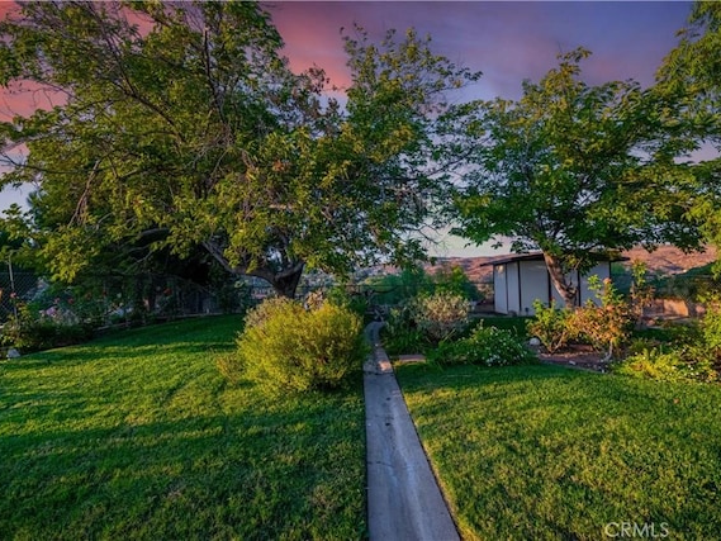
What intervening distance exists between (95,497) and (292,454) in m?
1.39

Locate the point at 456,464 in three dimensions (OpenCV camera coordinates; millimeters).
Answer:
(780, 1565, 3025)

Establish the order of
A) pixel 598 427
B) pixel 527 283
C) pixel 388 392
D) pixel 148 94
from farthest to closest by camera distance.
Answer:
pixel 527 283, pixel 148 94, pixel 388 392, pixel 598 427

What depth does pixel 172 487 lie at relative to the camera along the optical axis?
2.75 meters

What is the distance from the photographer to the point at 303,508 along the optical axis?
250cm

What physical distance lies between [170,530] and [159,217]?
7.10 m

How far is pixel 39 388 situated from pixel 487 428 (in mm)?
5941

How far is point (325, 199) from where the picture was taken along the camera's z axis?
7715 mm

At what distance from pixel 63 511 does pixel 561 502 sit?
332 cm

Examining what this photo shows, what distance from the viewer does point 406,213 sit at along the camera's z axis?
28.6ft

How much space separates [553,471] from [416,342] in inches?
195

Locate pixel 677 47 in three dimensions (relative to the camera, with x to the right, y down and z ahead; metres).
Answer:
(7.44, -5.24, 8.71)

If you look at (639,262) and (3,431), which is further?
(639,262)

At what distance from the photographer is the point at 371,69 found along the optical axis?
10.6 meters

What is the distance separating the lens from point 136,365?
650 centimetres

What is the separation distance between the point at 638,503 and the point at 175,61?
9146mm

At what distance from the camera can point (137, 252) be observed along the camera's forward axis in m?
13.4

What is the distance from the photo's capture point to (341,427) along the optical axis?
3.81 meters

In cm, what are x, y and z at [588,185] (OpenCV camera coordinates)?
(624, -232, 1018)

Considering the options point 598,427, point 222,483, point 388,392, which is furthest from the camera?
point 388,392

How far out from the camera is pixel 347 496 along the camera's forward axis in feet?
8.69

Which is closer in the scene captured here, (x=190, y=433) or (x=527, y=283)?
(x=190, y=433)

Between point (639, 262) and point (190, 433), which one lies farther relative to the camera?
point (639, 262)
